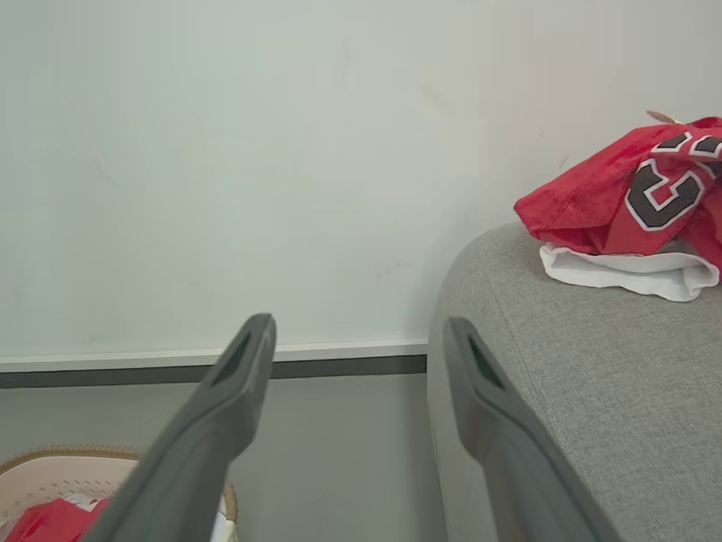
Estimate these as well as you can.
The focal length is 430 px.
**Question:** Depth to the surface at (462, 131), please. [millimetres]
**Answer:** I'd say 523 mm.

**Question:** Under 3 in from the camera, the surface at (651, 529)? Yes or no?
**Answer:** No

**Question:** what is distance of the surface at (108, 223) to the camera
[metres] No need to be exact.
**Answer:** Depth: 0.59 m.

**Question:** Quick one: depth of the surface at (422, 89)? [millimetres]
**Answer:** That's 499 mm.

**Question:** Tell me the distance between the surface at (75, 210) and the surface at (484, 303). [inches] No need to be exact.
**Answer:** 22 in

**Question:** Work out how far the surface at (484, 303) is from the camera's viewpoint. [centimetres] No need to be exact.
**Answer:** Its depth is about 35 cm.

